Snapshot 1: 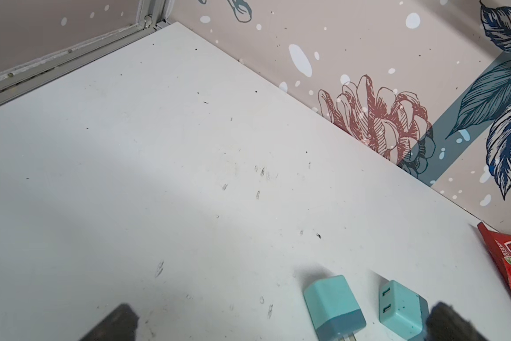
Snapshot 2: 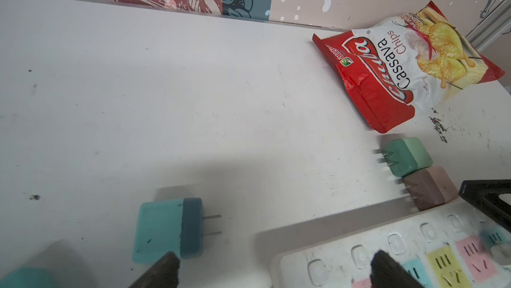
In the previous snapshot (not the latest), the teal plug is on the right.
